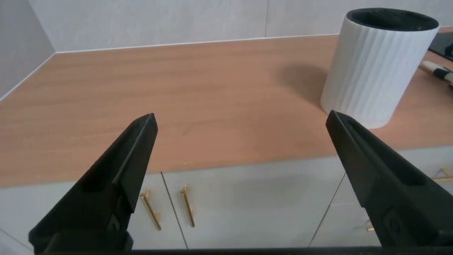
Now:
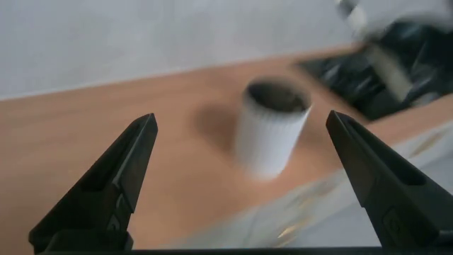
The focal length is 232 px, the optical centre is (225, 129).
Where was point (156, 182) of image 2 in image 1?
[237, 110]
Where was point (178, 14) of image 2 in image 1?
out of view
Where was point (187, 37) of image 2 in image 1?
[283, 3]
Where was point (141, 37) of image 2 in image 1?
out of view
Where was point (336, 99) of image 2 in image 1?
out of view
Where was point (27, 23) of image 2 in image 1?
out of view
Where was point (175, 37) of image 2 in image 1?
[271, 3]
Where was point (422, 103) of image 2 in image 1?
out of view
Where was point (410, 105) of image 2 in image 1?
out of view
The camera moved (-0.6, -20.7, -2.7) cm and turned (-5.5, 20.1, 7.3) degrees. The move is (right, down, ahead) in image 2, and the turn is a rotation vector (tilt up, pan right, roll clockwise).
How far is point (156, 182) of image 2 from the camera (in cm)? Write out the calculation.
Same point in image 1: (237, 110)
Lens distortion: small
Without the rotation = (237, 110) rotated by (5.5, -20.1, -7.3) degrees = (149, 90)
Disparity in y = 90 - 182 = -92 px
Pixels from centre = 90 - 129 = -39 px
Depth = (focal length · move down - pixels from centre · move ahead) / disparity = (232 · (-20.7) - (-39) · (-2.7)) / (-92) = (-4802.4 - 105.3) / (-92) = -4907.7 / (-92) = 53.3 cm
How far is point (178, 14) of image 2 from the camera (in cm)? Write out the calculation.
Same point in image 1: out of view, so can't triangulate
Depth by eye ≈ 73.3 cm
